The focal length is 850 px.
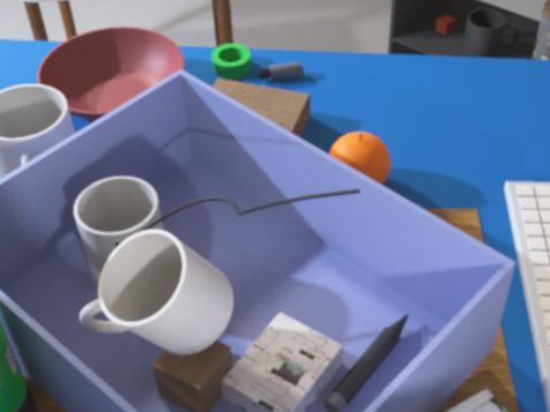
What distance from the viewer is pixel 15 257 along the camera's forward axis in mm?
827

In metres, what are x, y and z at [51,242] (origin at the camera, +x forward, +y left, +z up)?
(0.855, 0.222, -0.037)

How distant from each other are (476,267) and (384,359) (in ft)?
0.39

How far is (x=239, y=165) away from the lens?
2.937ft

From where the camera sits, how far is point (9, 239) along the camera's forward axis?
0.81 meters

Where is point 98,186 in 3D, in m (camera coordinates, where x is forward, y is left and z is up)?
(0.801, 0.164, 0.018)

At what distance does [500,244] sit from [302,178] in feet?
0.71

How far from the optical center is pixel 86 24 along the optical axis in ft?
7.96

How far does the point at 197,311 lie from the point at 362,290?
0.21m

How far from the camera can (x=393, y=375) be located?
74.9cm

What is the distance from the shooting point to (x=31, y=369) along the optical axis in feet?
2.42

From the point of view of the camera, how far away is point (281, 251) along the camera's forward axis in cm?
85.8

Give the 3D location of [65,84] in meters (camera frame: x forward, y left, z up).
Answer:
(1.047, 0.254, 0.147)

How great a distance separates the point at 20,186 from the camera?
78.8 cm

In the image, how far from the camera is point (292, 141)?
31.59 inches
